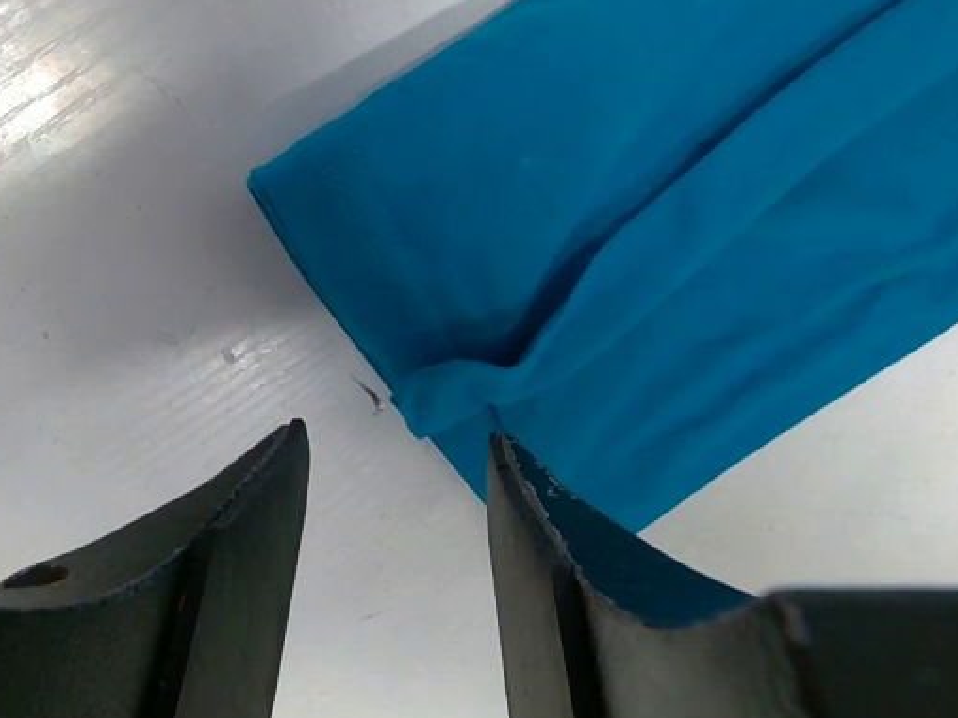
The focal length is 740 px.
State whether the blue cloth at (x=719, y=170) appears left or right of the gripper. Reply in plain English. That's right.
